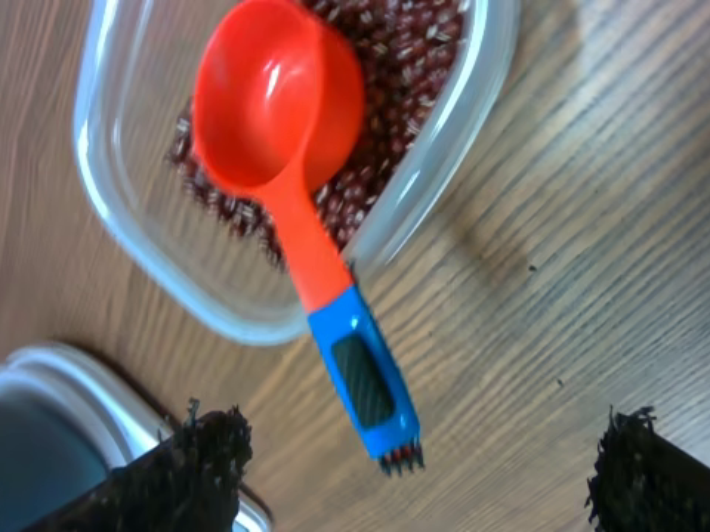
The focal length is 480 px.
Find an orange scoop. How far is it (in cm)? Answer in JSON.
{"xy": [278, 96], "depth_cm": 17.3}
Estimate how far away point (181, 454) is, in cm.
7.1
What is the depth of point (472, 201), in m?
0.20
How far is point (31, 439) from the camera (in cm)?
27.3
